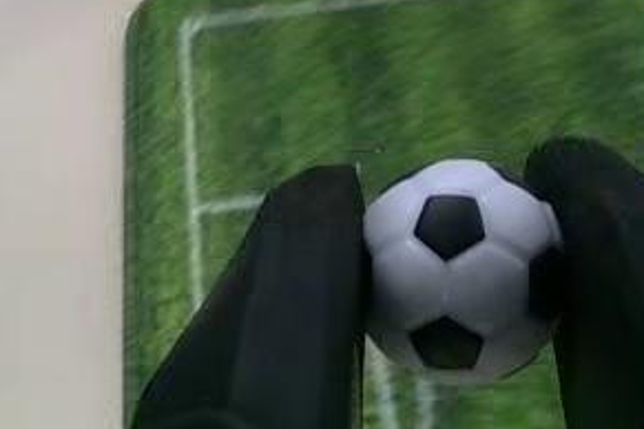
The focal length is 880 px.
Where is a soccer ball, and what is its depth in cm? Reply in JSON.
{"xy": [463, 244], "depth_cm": 8.0}
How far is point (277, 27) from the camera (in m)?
0.179
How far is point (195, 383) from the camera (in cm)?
6.2
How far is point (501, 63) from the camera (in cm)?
17.1
